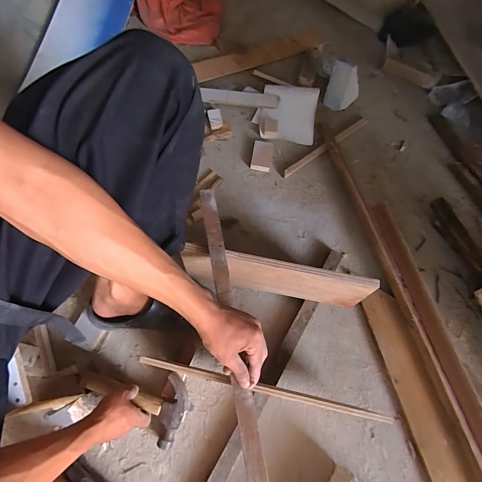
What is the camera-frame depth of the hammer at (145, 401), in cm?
55.4
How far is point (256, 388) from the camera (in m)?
0.44
